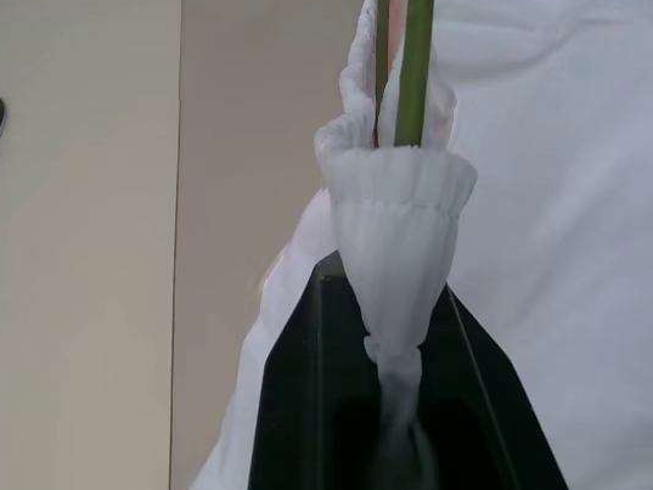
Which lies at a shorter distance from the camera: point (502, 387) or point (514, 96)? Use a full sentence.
Checking point (502, 387) against point (514, 96), the one with less depth is point (502, 387).

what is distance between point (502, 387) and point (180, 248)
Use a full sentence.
As the crow flies, point (502, 387) to point (180, 248) is 27.7 cm.

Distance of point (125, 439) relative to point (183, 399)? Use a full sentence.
distance from point (183, 399) to point (125, 439) is roughly 4.3 cm

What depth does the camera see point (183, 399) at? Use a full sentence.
The depth of point (183, 399) is 27.5 cm.

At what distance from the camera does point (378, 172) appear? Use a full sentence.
As far as I can tell, point (378, 172) is 6.2 cm from the camera.

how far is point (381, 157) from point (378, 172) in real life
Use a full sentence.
Point (378, 172) and point (381, 157) are 0.2 cm apart.

